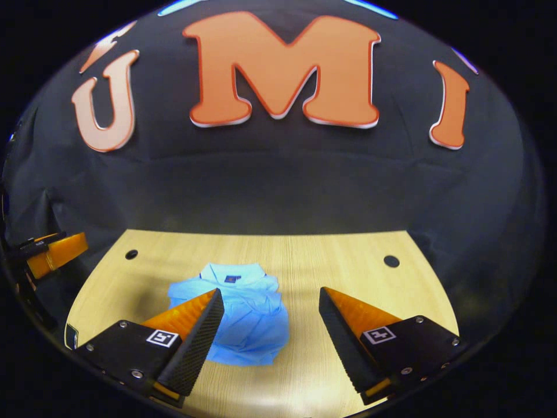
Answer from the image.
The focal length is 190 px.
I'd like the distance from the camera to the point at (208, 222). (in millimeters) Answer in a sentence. Along the camera's viewing axis, the point at (208, 222) is 536 millimeters out.
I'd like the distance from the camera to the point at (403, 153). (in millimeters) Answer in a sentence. Along the camera's viewing axis, the point at (403, 153) is 333 millimeters out.
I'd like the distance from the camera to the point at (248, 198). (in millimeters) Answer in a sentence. Along the camera's viewing axis, the point at (248, 198) is 459 millimeters out.
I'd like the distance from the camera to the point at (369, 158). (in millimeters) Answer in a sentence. Along the camera's viewing axis, the point at (369, 158) is 354 millimeters out.
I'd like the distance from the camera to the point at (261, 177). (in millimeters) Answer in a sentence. Along the camera's viewing axis, the point at (261, 177) is 406 millimeters out.
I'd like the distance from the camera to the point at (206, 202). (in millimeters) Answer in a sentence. Along the camera's viewing axis, the point at (206, 202) is 465 millimeters out.
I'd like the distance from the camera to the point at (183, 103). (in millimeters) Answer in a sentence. The camera is separated from the point at (183, 103) by 255 millimeters.
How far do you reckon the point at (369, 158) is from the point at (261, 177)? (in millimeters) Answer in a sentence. The point at (369, 158) and the point at (261, 177) sit about 244 millimeters from each other.
